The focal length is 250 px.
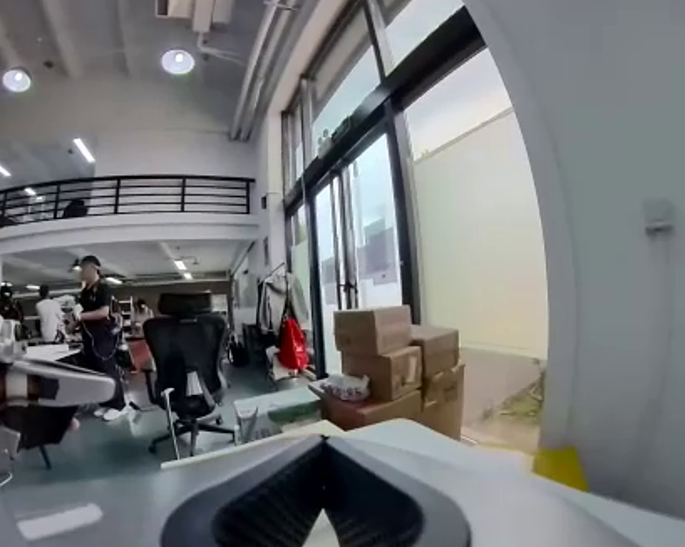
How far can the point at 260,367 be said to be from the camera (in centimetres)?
371.5

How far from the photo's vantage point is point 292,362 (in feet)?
8.716

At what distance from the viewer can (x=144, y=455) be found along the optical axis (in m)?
1.208

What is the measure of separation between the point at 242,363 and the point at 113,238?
329.5cm

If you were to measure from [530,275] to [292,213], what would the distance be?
344.9 cm

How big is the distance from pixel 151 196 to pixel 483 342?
548.7cm

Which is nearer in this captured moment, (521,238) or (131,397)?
(521,238)

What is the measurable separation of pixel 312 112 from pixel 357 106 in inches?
60.46

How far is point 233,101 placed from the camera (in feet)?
15.536

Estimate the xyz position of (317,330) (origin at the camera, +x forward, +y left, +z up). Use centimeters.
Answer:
(301.9, 30.6, -69.4)

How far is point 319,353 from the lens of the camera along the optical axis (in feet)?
9.778

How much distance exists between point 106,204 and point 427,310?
18.198ft

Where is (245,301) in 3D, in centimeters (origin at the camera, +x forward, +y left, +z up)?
(457.6, 184.8, -51.2)

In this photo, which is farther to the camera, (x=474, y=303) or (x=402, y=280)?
(x=402, y=280)

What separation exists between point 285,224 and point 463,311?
3.288m

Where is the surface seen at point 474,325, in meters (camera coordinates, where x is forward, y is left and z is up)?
(1.293, -0.732, -0.268)

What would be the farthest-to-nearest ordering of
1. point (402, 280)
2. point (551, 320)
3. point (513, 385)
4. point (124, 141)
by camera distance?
1. point (124, 141)
2. point (402, 280)
3. point (513, 385)
4. point (551, 320)

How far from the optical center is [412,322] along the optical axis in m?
1.629

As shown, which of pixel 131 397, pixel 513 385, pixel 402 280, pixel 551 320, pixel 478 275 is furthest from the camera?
pixel 131 397

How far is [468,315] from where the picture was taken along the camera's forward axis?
4.367 ft

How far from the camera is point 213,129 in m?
4.649

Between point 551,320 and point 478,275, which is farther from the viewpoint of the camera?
point 478,275

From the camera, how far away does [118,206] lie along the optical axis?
3711 mm
